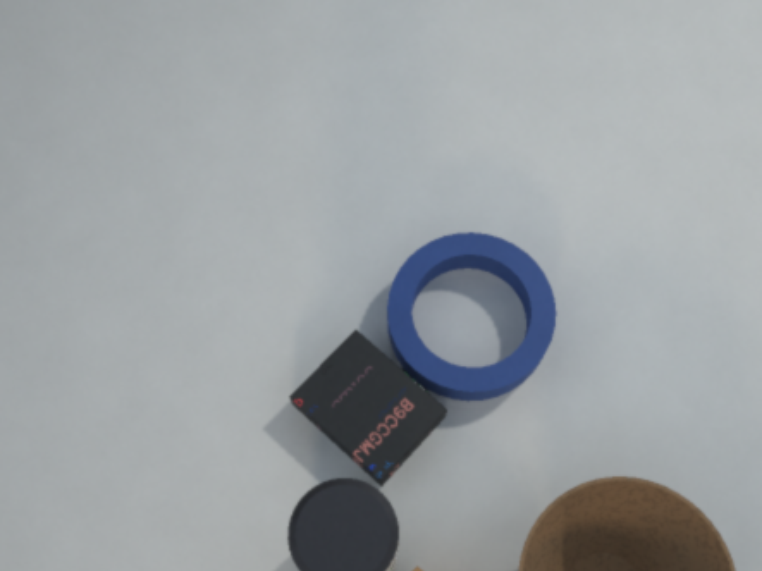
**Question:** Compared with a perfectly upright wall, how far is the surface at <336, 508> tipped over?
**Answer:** 90°

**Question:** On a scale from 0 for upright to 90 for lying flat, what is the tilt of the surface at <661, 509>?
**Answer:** 26°

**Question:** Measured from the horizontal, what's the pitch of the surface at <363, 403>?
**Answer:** 0°

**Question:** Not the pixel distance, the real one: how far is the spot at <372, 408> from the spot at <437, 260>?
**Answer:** 10.6 centimetres

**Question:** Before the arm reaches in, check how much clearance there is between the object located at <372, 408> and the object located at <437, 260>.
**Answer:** 0.5 centimetres

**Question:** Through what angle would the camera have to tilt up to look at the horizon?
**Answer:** 69°

